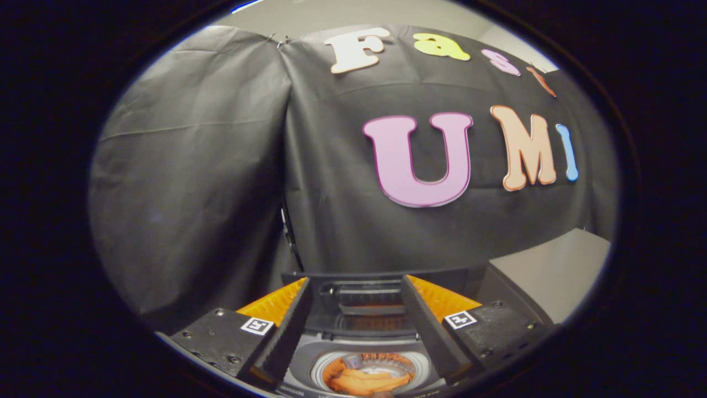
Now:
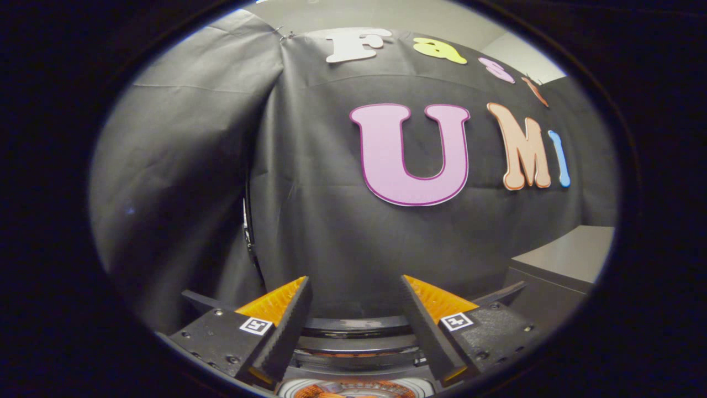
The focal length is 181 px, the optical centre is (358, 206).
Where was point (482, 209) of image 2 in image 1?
[483, 207]
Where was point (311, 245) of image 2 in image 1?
[341, 242]
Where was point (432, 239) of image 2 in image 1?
[439, 234]
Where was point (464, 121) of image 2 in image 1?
[467, 128]
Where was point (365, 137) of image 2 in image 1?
[378, 150]
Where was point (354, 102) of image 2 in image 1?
[365, 115]
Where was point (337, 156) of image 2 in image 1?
[356, 168]
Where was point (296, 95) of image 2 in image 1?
[311, 111]
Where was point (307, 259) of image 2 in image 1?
[338, 254]
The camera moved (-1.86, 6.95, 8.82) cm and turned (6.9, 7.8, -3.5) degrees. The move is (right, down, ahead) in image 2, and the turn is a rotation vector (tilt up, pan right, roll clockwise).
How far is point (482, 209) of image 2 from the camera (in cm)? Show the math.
Match in image 1: (483, 207)
Lens distortion: too large to triangulate
Depth by eye ≈ 37.7 cm
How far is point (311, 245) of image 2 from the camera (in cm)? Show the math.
Match in image 1: (341, 242)
Lens distortion: too large to triangulate
Depth by eye ≈ 39.4 cm
